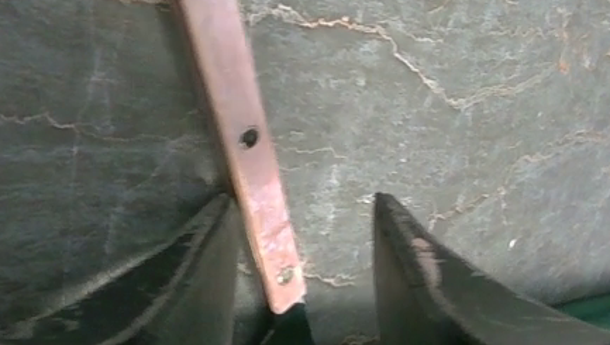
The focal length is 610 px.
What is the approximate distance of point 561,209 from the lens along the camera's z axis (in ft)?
1.074

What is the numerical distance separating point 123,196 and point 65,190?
13 millimetres

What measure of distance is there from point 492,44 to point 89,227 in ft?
0.505

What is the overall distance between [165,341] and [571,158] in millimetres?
287

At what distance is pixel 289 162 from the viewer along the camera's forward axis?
0.538 feet

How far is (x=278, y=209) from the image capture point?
0.527 feet

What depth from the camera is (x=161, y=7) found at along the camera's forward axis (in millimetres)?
121

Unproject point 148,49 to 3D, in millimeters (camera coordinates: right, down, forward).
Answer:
(-32, -25, 122)

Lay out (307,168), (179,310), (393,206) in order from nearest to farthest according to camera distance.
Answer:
(179,310) → (393,206) → (307,168)

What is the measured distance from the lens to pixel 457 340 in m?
0.066

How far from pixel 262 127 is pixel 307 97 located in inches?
0.76

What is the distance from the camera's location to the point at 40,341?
6.9 centimetres

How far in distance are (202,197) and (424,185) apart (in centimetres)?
9.7

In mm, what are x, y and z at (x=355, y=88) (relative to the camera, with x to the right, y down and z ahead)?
(14, -24, 172)

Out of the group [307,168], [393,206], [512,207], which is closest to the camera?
[393,206]

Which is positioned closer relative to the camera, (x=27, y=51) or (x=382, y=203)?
(x=27, y=51)

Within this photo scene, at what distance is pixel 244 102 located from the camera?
0.139m

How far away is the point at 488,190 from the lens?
0.838ft

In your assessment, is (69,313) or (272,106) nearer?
(69,313)

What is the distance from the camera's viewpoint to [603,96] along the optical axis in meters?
0.317

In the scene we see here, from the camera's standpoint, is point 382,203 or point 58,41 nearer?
point 58,41

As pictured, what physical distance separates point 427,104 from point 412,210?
40mm

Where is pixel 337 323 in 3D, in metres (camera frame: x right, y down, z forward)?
(0.011, 0.051, 0.209)
